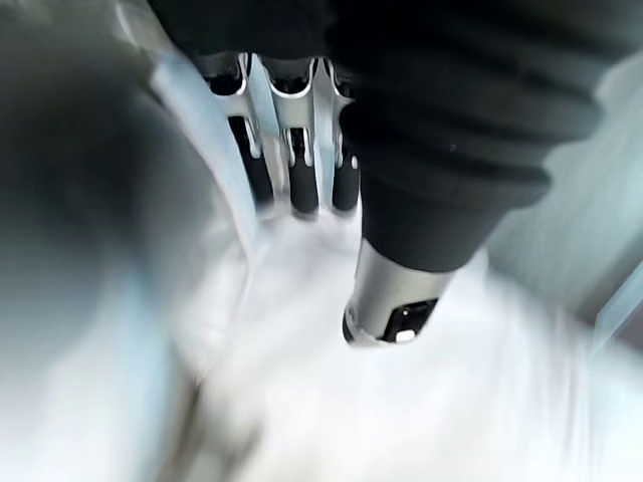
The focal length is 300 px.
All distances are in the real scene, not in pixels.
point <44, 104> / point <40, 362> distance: 97 mm
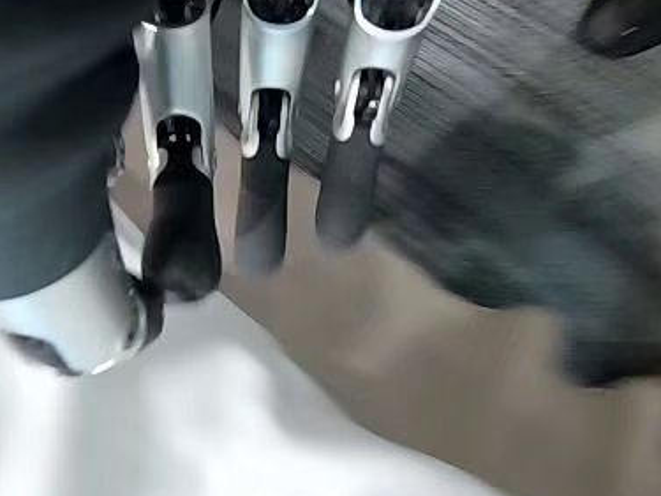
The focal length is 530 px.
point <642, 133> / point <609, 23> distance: 117 mm
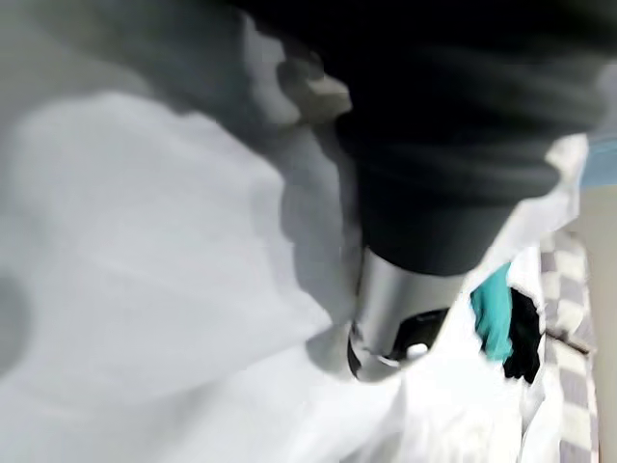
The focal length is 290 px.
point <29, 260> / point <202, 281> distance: 42 mm
